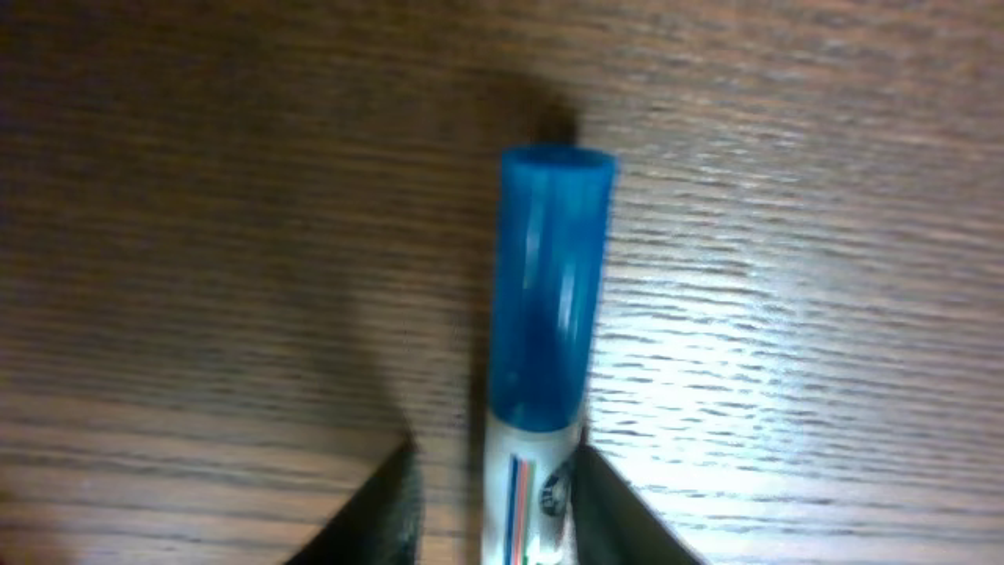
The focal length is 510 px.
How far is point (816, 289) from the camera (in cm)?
8.4
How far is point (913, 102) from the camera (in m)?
0.07
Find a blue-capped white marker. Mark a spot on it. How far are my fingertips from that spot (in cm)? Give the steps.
Where the fingertips would meet: at (496, 467), depth ≈ 9.5 cm
Blue-capped white marker: at (556, 174), depth ≈ 6.0 cm
Ahead = object depth − fingertip depth = 6.0 − 9.5 = -3.5 cm
Right of the fingertips ≈ 0.7 cm
Down from the fingertips ≈ -4.7 cm
Total distance = √(ahead² + right² + down²) = √((-3.5)² + 0.7² + (-4.7)²) = 5.9 cm
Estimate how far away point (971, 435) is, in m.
0.10
